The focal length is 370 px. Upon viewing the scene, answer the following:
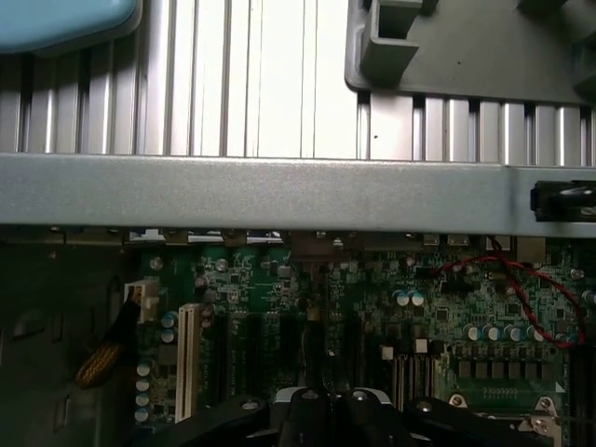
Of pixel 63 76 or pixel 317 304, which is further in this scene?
pixel 63 76

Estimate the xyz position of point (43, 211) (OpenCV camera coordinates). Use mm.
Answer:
(-58, -4, 83)

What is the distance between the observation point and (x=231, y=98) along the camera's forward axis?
0.844 feet

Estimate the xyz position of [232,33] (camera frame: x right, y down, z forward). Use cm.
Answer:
(-4.6, -13.9, 25.9)

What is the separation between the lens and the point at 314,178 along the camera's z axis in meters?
0.08

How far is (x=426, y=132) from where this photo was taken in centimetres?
26.0

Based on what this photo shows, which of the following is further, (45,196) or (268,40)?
(268,40)

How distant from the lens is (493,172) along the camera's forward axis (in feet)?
0.28

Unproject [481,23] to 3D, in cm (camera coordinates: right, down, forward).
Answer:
(13.1, -14.5, 25.7)

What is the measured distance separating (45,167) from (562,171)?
0.396 ft

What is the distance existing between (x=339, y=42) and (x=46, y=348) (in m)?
0.25

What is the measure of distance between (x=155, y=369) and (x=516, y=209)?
0.22 m

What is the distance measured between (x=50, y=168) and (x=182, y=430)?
70 mm

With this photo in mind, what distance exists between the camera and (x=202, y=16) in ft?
0.85

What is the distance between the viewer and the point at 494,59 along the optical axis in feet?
0.84

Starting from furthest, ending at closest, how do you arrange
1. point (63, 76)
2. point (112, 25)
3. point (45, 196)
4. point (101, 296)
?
1. point (63, 76)
2. point (112, 25)
3. point (101, 296)
4. point (45, 196)

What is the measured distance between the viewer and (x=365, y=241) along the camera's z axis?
12.4cm

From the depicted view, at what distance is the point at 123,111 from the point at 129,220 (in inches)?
8.17

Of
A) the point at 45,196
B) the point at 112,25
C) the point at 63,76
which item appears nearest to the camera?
the point at 45,196

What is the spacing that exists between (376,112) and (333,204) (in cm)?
19.8

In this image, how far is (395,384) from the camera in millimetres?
225

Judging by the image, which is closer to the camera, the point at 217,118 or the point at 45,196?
the point at 45,196

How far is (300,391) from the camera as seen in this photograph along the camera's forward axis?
0.381ft
